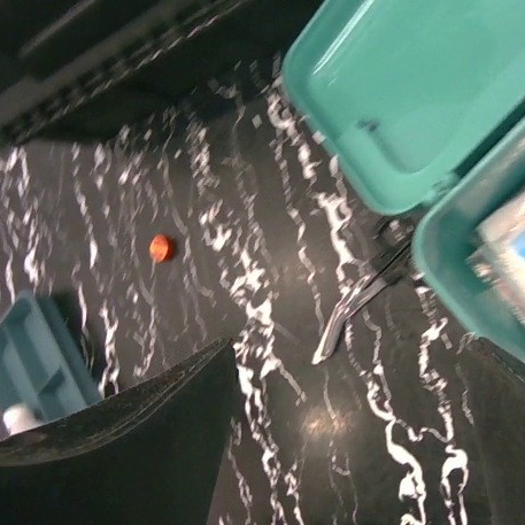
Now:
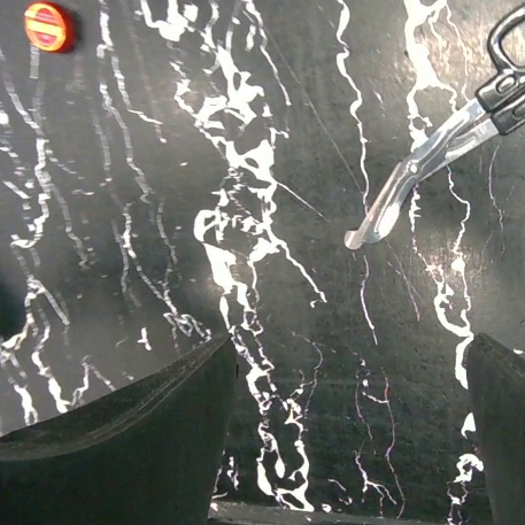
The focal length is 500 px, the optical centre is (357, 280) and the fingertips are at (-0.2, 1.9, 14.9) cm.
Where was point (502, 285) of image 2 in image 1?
[406, 382]
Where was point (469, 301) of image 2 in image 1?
[388, 394]
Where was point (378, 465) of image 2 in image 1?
out of view
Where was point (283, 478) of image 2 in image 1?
out of view
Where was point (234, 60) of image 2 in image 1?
[249, 256]
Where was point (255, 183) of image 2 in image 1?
[262, 326]
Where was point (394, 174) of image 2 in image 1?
[335, 311]
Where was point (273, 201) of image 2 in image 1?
[272, 336]
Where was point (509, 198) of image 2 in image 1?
[400, 324]
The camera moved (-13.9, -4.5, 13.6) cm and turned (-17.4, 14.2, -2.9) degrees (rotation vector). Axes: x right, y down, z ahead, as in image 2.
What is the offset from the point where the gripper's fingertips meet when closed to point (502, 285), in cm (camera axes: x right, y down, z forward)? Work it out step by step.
Match in image 1: (406, 382)
Lens distortion: small
Without the rotation = (406, 382) rotated by (17.4, -14.2, 2.9) degrees = (279, 227)
Shift in x = 279 − 502 = -223 px
Pixels from centre = 279 − 357 = -78 px
Depth = (focal length × move right − pixels from centre × move ahead) / shift = (500 × (-13.9) − (-78) × 13.6) / (-223) = (-6950 − (-1060.8)) / (-223) = -5889.2 / (-223) = 26.4 cm
Right of the camera = (x − centre x) × depth / focal length = (502 − 357) × 26.4 / 500 = 7.7 cm
Down from the camera = (y − centre y) × depth / focal length = (285 − 280) × 26.4 / 500 = 0.3 cm
From the fingertips = (right, down, depth) − fingertips = (7.7, 0.3, 26.4) − (-0.2, 1.9, 14.9) = (7.9, -1.6, 11.5) cm
Would closing now pinch that exact spot? no
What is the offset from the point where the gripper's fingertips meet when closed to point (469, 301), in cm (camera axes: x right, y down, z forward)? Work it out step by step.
Match in image 1: (388, 394)
Lens distortion: small
Without the rotation = (388, 394) rotated by (17.4, -14.2, 2.9) degrees = (261, 238)
Shift in x = 261 − 469 = -208 px
Pixels from centre = 261 − 357 = -96 px
Depth = (focal length × move right − pixels from centre × move ahead) / shift = (500 × (-13.9) − (-96) × 13.6) / (-208) = (-6950 − (-1305.6)) / (-208) = -5644.4 / (-208) = 27.1 cm
Right of the camera = (x − centre x) × depth / focal length = (469 − 357) × 27.1 / 500 = 6.1 cm
Down from the camera = (y − centre y) × depth / focal length = (301 − 280) × 27.1 / 500 = 1.1 cm
From the fingertips = (right, down, depth) − fingertips = (6.1, 1.1, 27.1) − (-0.2, 1.9, 14.9) = (6.3, -0.8, 12.2) cm
Would closing now pinch that exact spot? no
